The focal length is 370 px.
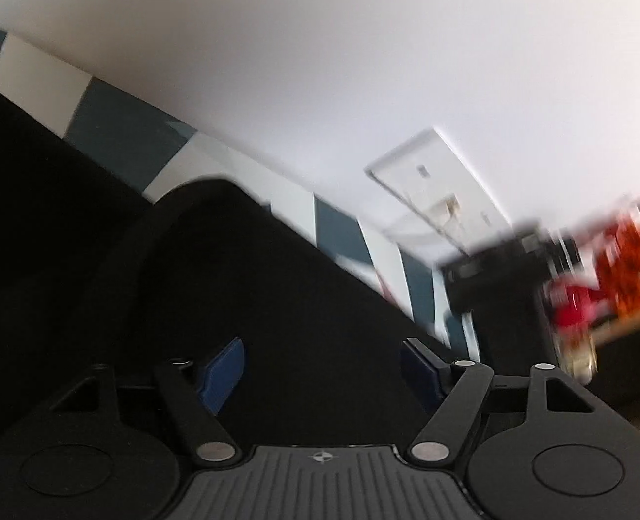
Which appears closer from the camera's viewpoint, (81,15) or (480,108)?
(81,15)

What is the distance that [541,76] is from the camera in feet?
0.905

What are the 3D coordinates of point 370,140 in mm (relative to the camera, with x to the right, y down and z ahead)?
(50, -118, 346)

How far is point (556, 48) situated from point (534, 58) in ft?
0.086

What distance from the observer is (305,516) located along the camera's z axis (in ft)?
0.147

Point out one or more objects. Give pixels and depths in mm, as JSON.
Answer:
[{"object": "table", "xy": [345, 232], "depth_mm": 403}, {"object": "black garment", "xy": [74, 252], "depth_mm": 172}]

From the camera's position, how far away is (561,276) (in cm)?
49.9

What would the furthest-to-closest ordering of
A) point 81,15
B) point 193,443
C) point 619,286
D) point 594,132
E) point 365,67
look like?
point 619,286, point 594,132, point 365,67, point 81,15, point 193,443

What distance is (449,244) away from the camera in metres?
0.553

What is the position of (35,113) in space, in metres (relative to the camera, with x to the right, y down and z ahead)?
(-0.188, -0.096, 0.172)

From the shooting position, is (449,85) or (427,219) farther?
(427,219)

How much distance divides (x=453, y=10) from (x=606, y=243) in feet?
1.988

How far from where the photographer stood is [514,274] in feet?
1.785

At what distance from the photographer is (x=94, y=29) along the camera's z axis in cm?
19.3

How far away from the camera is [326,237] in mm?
371

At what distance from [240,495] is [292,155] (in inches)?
13.14

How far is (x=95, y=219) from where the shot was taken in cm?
18.6

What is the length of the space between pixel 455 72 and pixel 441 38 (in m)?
0.040
